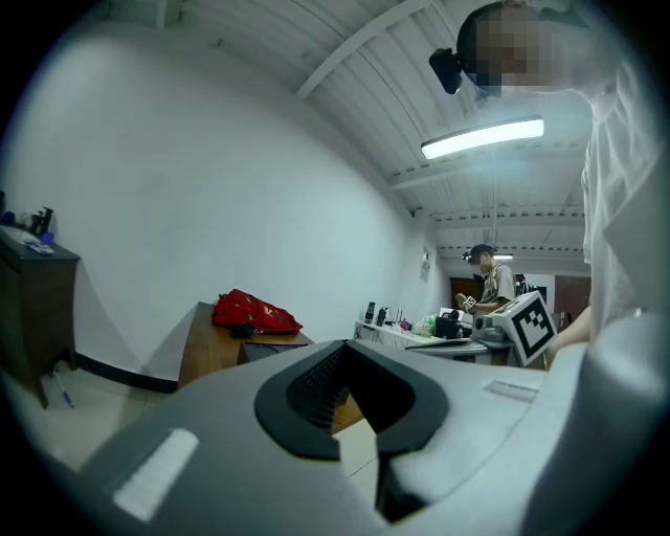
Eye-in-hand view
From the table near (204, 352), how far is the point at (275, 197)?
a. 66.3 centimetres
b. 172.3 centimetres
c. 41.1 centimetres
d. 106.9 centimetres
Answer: d
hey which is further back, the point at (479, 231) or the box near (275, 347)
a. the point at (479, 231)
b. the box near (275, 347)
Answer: a
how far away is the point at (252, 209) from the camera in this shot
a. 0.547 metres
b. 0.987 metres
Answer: b
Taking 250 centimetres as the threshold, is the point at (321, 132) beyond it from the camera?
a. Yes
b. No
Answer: b
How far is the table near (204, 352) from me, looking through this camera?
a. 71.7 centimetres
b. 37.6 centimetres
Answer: b
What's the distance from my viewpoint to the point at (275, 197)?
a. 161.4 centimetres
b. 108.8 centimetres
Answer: b
